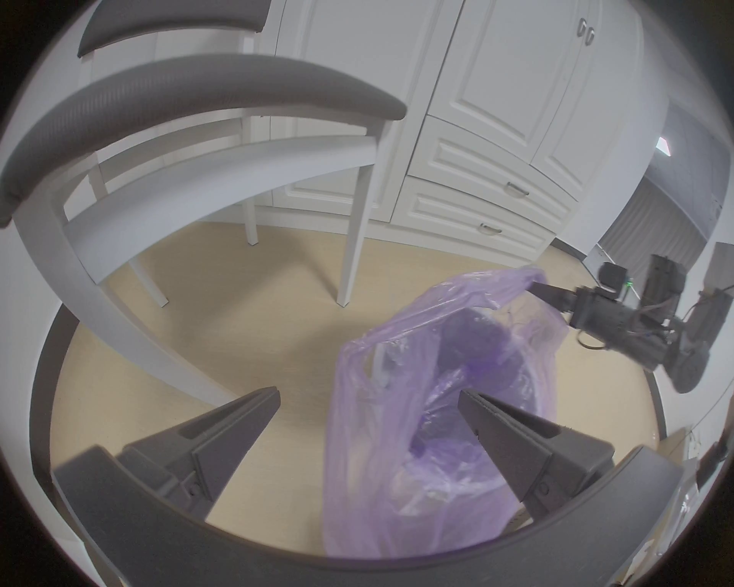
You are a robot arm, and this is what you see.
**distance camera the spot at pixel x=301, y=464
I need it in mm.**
273 millimetres

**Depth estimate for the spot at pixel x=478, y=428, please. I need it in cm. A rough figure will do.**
7 centimetres

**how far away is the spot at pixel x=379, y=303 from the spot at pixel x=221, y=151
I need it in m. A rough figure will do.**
0.48 metres

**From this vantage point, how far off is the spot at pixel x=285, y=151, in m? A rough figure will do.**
0.14 metres

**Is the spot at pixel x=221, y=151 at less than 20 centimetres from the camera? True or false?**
true

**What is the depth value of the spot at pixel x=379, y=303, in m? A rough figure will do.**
0.55 metres

